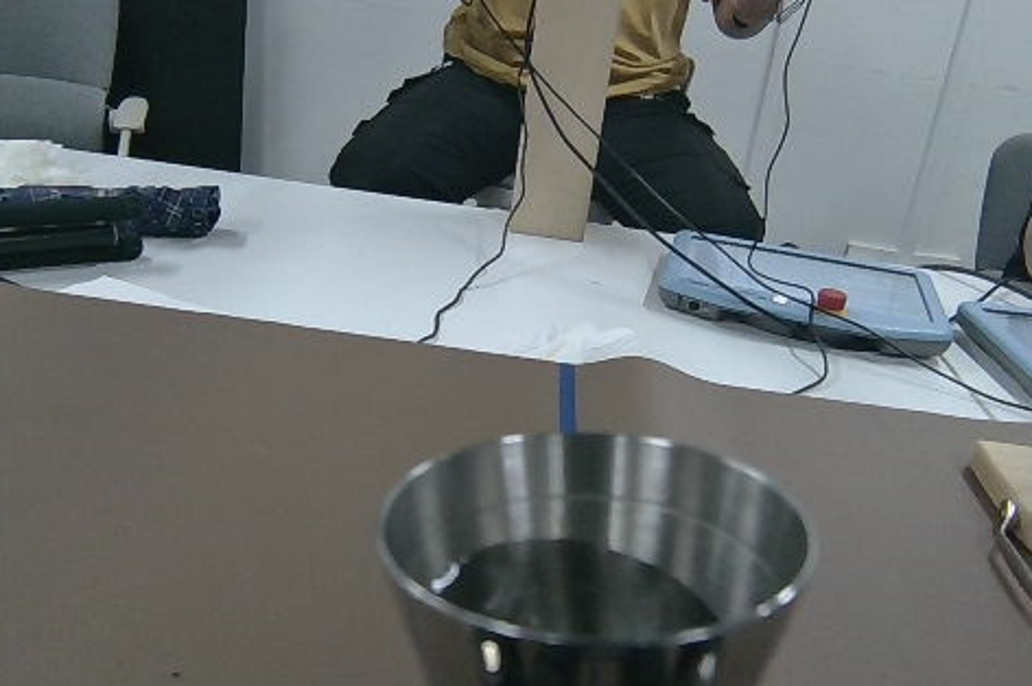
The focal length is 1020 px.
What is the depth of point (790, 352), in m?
1.001
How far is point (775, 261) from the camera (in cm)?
116.2
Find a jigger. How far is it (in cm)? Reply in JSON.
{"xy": [597, 584], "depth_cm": 14.0}
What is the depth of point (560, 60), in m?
1.175
